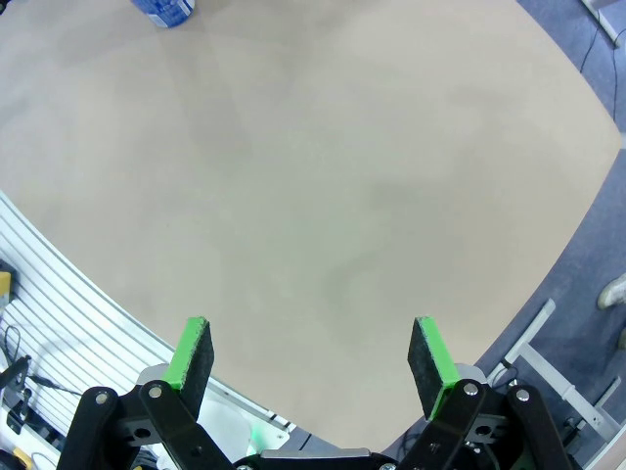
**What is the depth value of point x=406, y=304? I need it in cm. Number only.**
39.0

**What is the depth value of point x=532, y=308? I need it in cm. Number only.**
132.2

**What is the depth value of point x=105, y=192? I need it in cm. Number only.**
36.1

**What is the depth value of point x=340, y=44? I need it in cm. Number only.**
33.4

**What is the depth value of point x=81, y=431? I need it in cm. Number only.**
6.9

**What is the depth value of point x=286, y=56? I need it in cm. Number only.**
33.6

